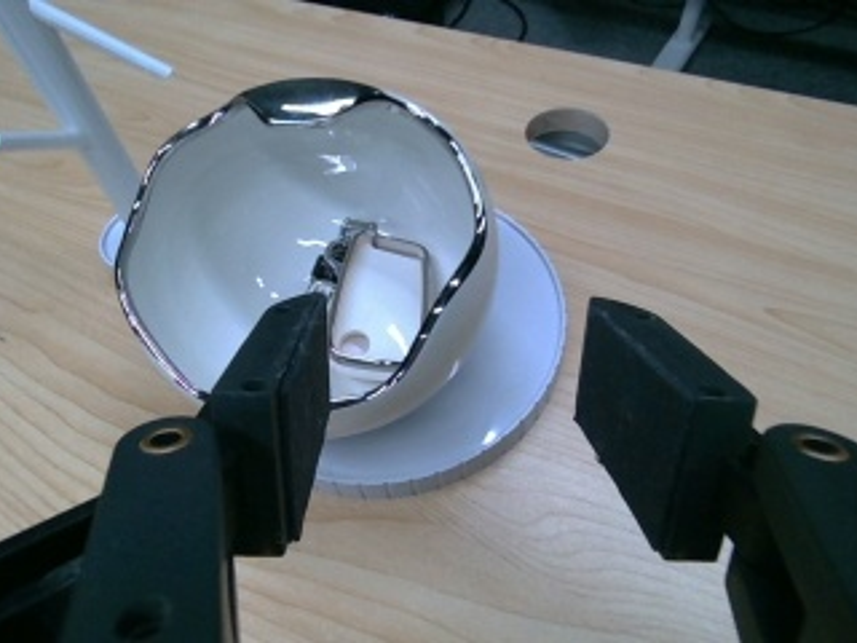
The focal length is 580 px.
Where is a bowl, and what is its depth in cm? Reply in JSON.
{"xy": [312, 191], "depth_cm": 25.7}
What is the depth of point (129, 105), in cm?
42.2
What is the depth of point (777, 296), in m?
0.271
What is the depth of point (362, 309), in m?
0.240
